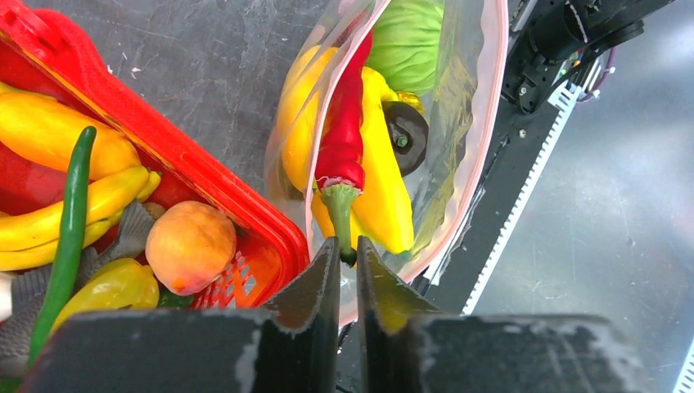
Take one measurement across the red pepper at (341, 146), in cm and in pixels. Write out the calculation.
Real size: about 2.1 cm
Edges: (320, 145), (362, 147)
Apparent size = sqrt((362 - 320)^2 + (147 - 145)^2) = 42 px
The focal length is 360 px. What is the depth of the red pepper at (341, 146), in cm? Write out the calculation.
Distance = focal length * real size / apparent size = 360 * 2.1 / 42 = 18.0 cm
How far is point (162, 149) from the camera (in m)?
0.14
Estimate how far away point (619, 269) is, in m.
0.48
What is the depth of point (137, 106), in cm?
14.2
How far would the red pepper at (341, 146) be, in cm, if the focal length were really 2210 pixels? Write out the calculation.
Distance = focal length * real size / apparent size = 2210 * 2.1 / 42 = 110.5 cm
